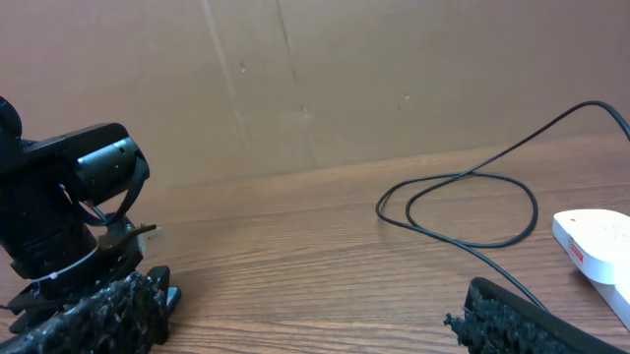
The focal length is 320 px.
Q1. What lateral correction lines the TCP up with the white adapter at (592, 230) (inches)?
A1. Estimate: 10.0 in right.

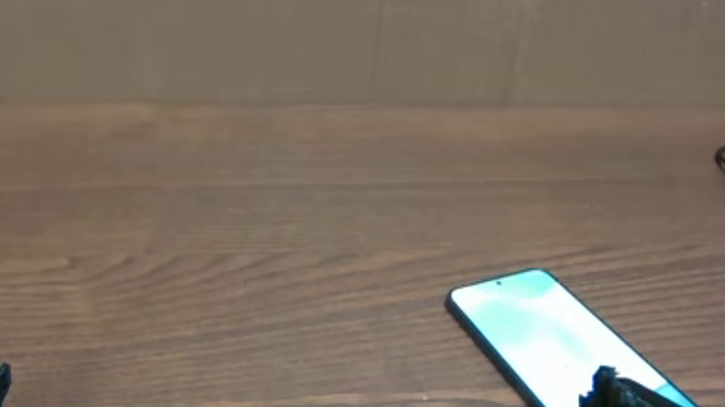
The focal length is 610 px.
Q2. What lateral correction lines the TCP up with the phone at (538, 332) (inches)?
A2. Estimate: 5.2 in right.

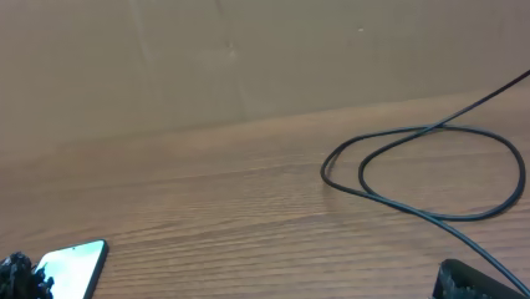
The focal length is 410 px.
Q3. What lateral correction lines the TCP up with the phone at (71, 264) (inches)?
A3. Estimate: 6.9 in left.

